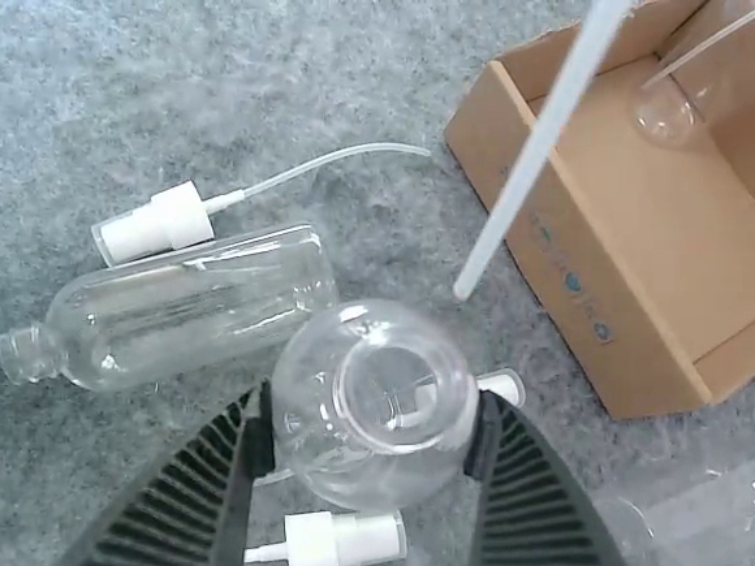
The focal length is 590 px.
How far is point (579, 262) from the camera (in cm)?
24.0
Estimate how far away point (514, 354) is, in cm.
25.9
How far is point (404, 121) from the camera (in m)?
0.285
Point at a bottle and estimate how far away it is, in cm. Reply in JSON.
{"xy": [165, 315], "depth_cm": 22.2}
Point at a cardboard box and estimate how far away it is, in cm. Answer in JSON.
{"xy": [631, 241], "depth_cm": 29.9}
